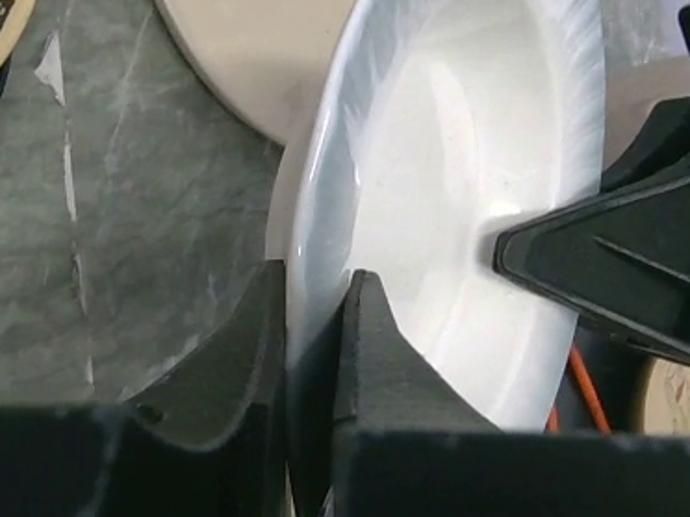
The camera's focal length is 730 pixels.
Estimate how far from the lens the surface at (132, 273) is. Answer in millimeters. Just the number.

268

Estimate how far from the lens the surface at (88, 0) is. Answer in millimeters. Just the number.

259

Estimate how far from the lens the surface at (676, 306) is. Answer in millimeters. Just the number.

246

